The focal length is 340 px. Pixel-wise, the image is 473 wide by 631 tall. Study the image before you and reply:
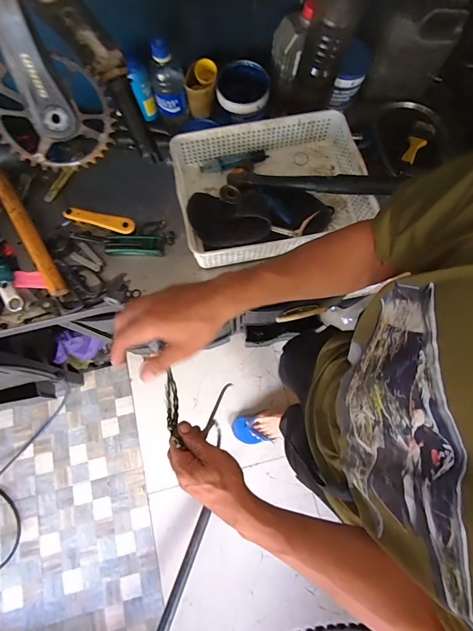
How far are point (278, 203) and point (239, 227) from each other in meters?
0.086

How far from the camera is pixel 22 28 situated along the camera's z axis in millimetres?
315

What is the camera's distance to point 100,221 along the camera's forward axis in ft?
2.010

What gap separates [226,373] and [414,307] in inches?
45.93

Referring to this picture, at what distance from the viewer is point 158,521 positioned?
1.290 meters

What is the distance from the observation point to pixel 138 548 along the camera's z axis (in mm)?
1264

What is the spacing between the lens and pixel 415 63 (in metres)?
0.602

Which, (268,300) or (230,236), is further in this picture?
(230,236)

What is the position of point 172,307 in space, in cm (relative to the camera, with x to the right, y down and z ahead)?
(-7.2, -1.2, 38.4)

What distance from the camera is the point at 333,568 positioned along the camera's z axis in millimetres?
382

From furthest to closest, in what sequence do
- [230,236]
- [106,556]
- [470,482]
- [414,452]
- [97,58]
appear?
[106,556], [230,236], [97,58], [414,452], [470,482]

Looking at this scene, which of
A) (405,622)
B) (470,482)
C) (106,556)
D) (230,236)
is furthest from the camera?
(106,556)

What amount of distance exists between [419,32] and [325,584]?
820 mm

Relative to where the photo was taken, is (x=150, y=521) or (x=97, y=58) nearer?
(x=97, y=58)

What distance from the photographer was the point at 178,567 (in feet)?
4.117

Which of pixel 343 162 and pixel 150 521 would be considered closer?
pixel 343 162

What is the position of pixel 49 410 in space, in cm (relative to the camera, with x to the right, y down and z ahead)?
(-71.7, 35.3, 136.3)

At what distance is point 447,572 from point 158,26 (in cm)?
78.7

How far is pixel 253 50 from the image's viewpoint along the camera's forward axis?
1.992ft

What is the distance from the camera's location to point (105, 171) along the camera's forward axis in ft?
2.060

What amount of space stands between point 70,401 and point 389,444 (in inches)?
52.35

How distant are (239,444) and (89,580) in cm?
64.9

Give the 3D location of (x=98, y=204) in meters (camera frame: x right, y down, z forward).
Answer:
(-0.270, -0.221, 0.653)
